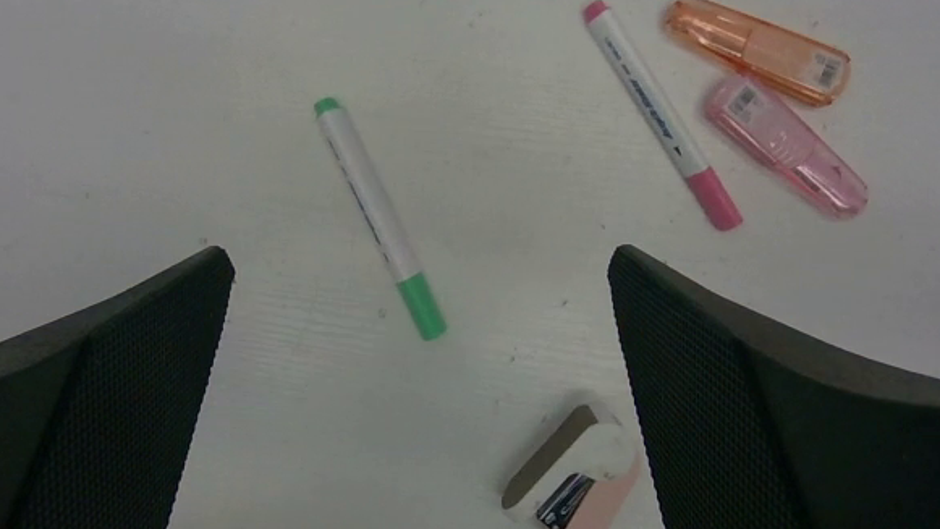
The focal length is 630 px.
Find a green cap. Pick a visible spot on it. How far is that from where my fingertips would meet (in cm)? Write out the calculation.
Where the fingertips would meet: pixel (411, 295), depth ~ 14.8 cm
Green cap: pixel (416, 295), depth ~ 29.3 cm
Ahead = object depth - fingertip depth = 29.3 - 14.8 = 14.5 cm
Right of the fingertips ~ -0.6 cm
Down from the fingertips ~ 2.4 cm
Distance = sqrt(ahead**2 + right**2 + down**2) = sqrt(14.5**2 + (-0.6)**2 + 2.4**2) = 14.7 cm
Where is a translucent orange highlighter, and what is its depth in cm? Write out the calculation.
Location: (798, 65)
Edge pixels: (667, 14), (845, 85)
Apparent size = sqrt((845 - 667)**2 + (85 - 14)**2) = 192 px
Physical size ~ 8.5 cm
Depth = focal length * physical size / apparent size = 630 * 8.5 / 192 = 27.9 cm
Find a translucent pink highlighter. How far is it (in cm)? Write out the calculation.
Location: (751, 114)
Edge pixels: (717, 85), (861, 209)
Apparent size = sqrt((861 - 717)**2 + (209 - 85)**2) = 190 px
Physical size ~ 8.7 cm
Depth = focal length * physical size / apparent size = 630 * 8.7 / 190 = 28.8 cm
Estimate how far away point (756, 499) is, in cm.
8.3
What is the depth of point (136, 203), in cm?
30.4
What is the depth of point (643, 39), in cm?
29.9
